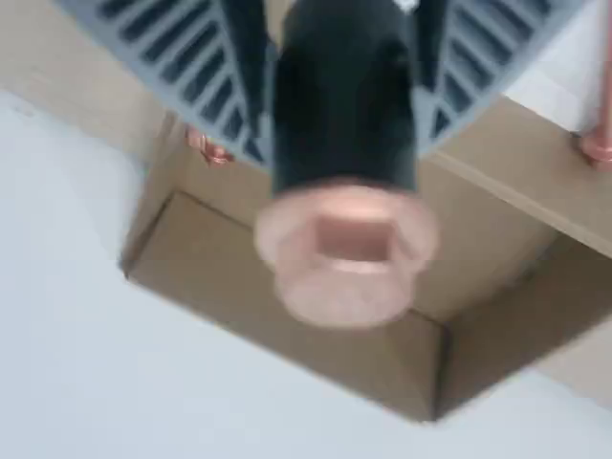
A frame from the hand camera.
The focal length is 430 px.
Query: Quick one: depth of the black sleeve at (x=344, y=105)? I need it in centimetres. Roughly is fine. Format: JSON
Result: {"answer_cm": 11}
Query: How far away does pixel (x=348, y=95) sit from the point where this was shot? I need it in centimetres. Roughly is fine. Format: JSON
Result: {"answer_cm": 11}
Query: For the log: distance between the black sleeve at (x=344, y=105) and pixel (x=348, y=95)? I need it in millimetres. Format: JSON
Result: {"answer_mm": 3}
